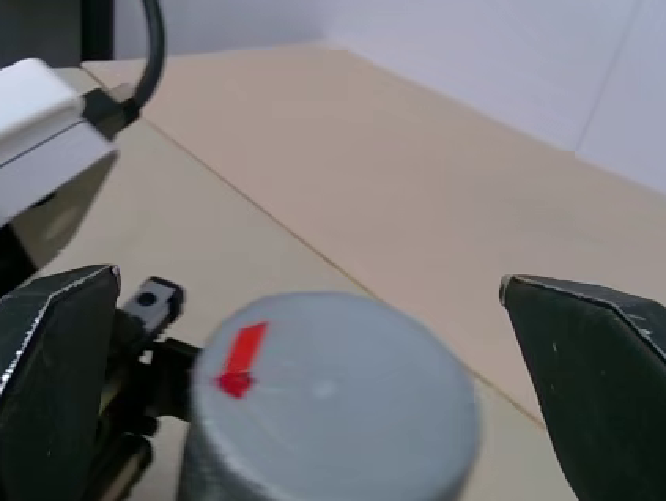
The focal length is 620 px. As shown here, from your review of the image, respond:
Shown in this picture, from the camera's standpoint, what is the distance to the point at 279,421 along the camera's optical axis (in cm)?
9.2

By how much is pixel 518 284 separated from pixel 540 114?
0.62 m

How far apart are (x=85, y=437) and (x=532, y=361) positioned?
0.215ft

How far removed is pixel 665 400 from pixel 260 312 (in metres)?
0.06

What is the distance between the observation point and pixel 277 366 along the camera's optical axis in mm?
99

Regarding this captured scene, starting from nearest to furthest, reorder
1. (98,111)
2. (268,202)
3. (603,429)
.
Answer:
(603,429), (98,111), (268,202)

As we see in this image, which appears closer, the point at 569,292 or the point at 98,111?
the point at 569,292

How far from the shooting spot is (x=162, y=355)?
0.601 feet

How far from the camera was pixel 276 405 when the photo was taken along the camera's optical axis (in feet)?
0.31

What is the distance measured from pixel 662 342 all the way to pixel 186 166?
0.46 m

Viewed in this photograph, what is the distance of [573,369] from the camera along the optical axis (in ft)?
0.29

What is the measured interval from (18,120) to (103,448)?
9.9 cm

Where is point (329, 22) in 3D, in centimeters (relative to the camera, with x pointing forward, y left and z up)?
(81.5, 0.4, 30.1)

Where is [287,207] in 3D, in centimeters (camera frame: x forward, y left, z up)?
(47.1, 3.5, 3.3)

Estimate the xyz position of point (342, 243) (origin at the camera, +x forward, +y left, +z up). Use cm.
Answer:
(44.4, -0.6, 0.5)

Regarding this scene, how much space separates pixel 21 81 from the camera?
12.2cm

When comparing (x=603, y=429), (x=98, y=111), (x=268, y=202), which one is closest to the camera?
(x=603, y=429)

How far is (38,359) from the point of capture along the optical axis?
66 mm

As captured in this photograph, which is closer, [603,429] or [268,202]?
[603,429]

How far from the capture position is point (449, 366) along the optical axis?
110 millimetres

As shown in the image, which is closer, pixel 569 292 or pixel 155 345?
pixel 569 292

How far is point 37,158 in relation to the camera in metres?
0.12
